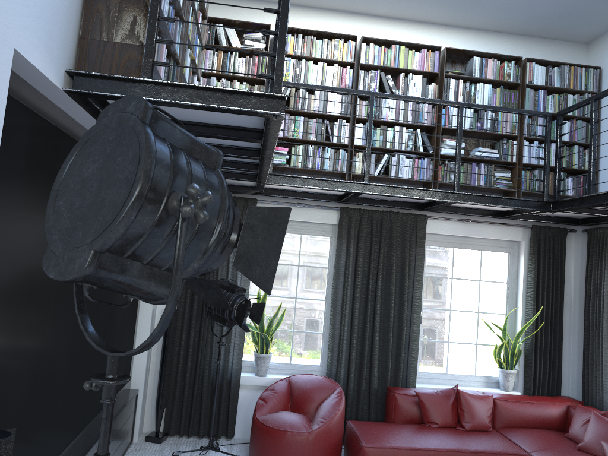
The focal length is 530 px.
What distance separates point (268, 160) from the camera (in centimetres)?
345

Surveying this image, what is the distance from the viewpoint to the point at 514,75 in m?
5.62

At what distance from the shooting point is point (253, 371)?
17.8ft

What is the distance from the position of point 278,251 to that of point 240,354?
426cm

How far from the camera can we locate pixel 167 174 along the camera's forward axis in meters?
0.97

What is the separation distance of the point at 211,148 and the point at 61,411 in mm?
2534

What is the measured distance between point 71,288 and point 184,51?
1717 mm

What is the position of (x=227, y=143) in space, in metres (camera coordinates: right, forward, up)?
(-0.49, 3.41, 0.41)

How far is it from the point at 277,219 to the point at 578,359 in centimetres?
561

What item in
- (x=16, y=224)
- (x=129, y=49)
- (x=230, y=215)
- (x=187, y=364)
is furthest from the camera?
(x=187, y=364)

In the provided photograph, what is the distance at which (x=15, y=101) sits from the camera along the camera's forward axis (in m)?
2.06

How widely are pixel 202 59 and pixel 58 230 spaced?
3888 millimetres

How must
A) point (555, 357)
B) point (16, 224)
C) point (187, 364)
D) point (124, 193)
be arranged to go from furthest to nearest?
point (555, 357) > point (187, 364) > point (16, 224) > point (124, 193)

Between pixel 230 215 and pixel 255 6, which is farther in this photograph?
pixel 255 6

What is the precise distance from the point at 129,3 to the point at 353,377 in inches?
163

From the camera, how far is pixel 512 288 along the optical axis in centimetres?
580

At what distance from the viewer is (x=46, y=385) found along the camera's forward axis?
2.71 meters

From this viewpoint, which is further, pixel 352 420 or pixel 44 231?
pixel 352 420

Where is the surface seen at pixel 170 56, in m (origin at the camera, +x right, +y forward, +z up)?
(-0.84, 3.29, 0.94)

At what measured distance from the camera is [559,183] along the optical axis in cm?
476

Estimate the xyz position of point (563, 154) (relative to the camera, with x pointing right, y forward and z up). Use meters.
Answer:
(2.76, 5.60, 0.56)

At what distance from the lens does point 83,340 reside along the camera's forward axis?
3276 millimetres

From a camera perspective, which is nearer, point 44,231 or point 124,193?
point 124,193
